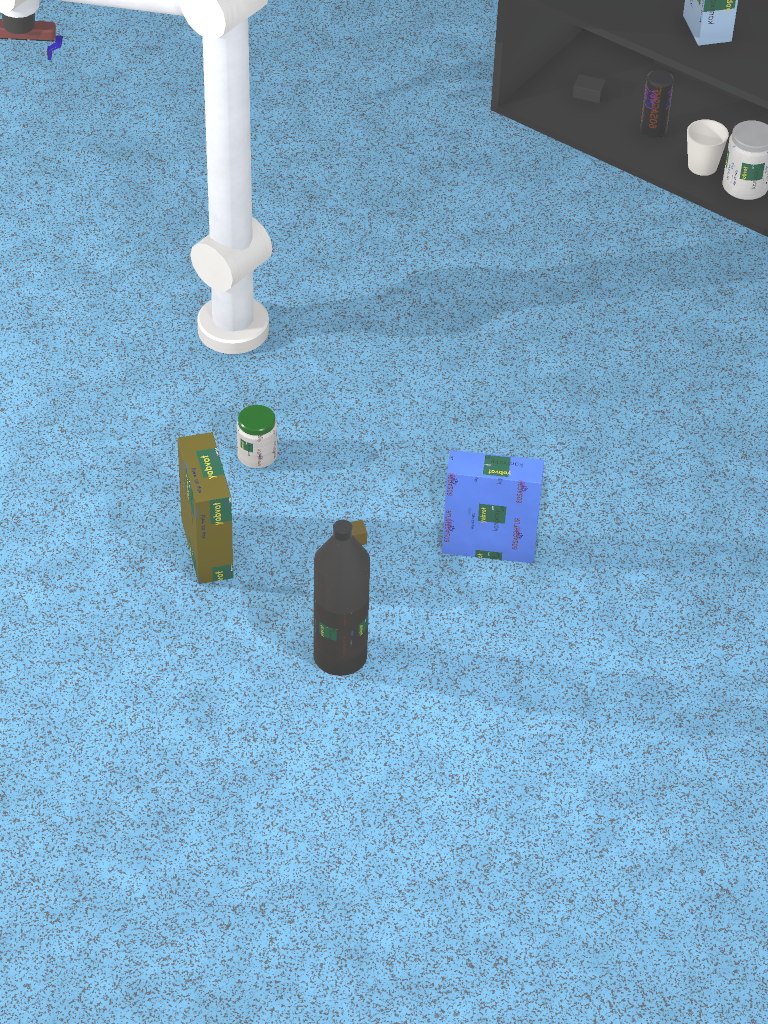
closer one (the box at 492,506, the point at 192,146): the box at 492,506
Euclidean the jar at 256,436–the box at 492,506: 0.45 meters
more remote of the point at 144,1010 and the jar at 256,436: the jar at 256,436
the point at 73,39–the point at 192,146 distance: 0.43 meters
